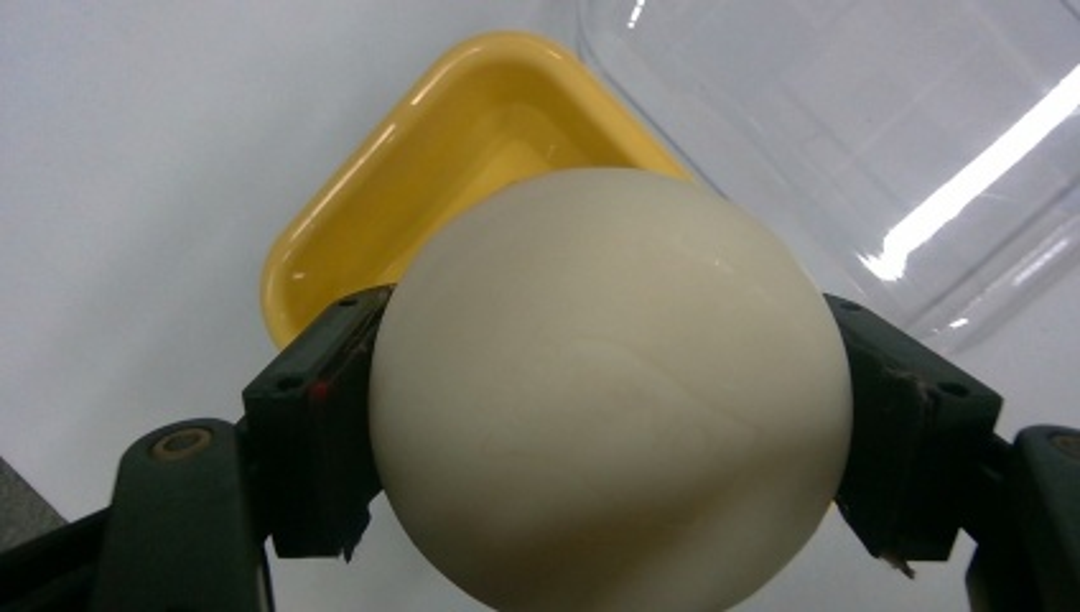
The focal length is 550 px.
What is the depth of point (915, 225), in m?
0.146
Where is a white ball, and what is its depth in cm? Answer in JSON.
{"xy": [612, 388], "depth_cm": 6.7}
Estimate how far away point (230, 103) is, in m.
0.160
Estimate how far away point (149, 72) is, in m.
0.161
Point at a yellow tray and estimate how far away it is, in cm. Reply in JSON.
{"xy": [508, 116], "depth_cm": 13.6}
